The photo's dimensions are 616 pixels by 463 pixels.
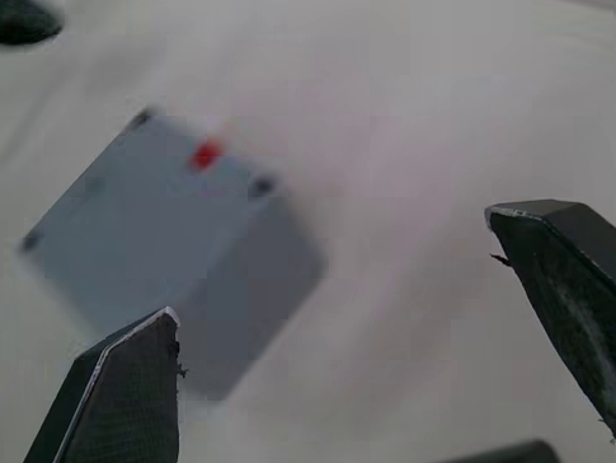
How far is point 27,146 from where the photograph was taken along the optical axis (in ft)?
0.819

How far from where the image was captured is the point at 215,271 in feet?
0.468

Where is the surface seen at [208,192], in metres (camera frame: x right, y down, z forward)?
(-0.029, -0.011, 0.147)

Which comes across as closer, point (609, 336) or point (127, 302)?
point (609, 336)

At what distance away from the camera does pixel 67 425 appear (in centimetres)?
6.6

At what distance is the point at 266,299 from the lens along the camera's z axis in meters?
0.165

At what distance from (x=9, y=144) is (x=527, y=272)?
25.6 cm

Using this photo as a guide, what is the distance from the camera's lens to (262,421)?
152mm

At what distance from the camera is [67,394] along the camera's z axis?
0.235ft

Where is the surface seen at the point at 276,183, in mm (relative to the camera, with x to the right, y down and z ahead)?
(-9, -14, 147)

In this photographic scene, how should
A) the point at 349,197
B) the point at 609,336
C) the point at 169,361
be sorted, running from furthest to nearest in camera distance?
the point at 349,197 → the point at 169,361 → the point at 609,336

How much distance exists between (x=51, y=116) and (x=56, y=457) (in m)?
0.230

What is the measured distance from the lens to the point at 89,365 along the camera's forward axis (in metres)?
0.077

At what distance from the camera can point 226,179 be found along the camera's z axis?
0.148 meters

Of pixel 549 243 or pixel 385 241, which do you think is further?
pixel 385 241

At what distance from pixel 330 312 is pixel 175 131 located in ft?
0.252

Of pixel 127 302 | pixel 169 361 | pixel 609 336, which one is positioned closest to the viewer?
pixel 609 336

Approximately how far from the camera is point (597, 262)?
7.0cm

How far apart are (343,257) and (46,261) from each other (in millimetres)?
97

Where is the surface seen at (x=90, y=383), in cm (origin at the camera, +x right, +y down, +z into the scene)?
(-3.2, 2.3, 7.3)

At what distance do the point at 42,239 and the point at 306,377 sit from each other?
0.305 feet

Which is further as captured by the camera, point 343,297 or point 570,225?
point 343,297

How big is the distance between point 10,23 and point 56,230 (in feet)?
0.501
